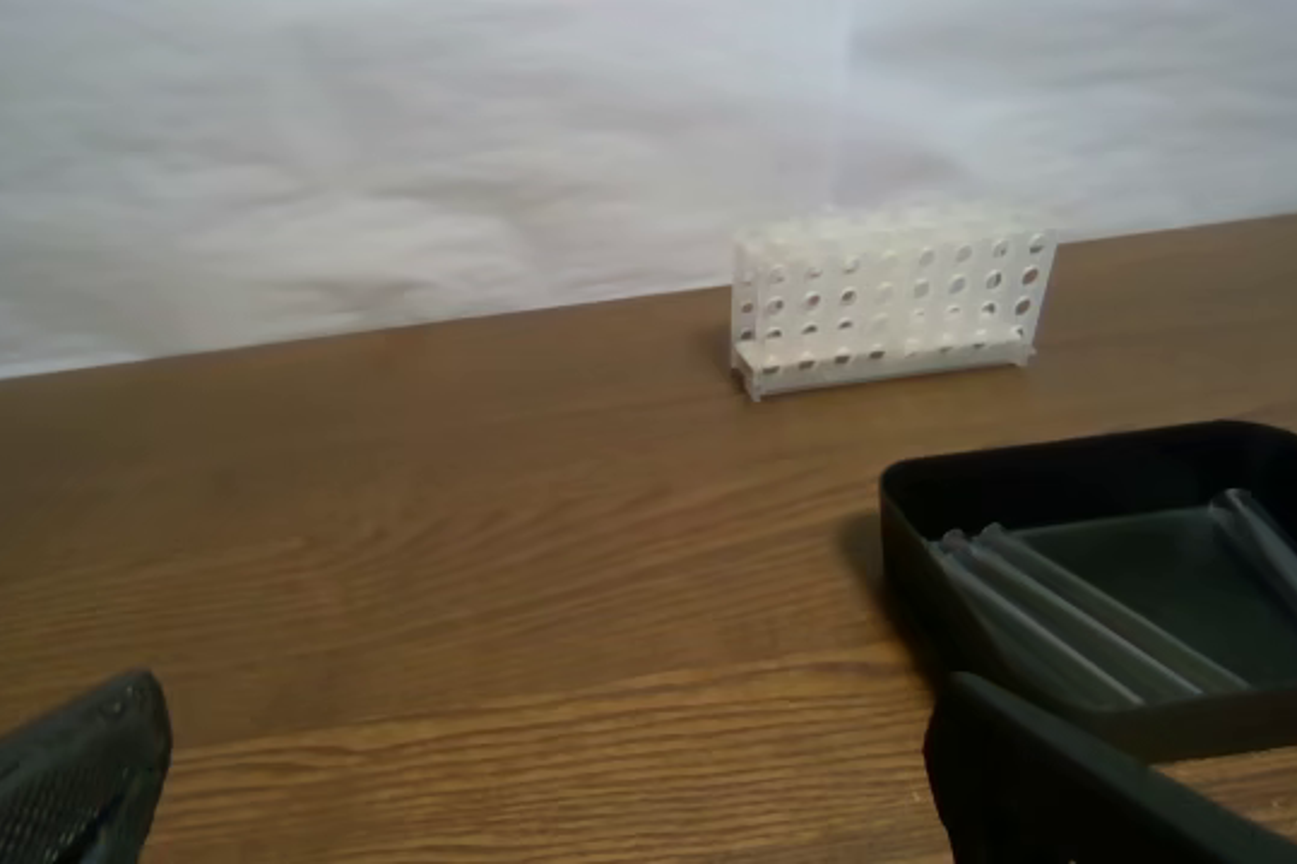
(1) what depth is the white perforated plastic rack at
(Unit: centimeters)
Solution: It's 45.6 cm away.
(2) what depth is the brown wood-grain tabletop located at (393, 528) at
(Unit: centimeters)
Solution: It's 40.4 cm away.
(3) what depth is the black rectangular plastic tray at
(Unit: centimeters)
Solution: It's 30.8 cm away.
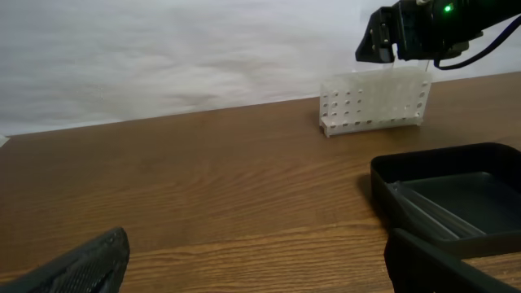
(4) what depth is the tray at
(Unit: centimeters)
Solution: It's 34.7 cm away.
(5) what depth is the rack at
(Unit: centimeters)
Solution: It's 45.4 cm away.
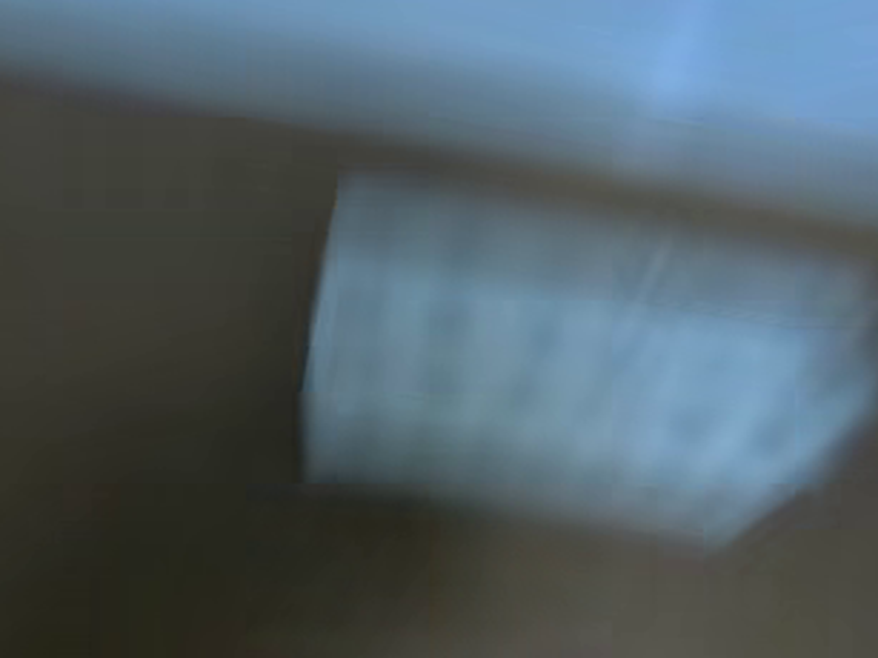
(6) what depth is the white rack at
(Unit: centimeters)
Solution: It's 42.0 cm away.
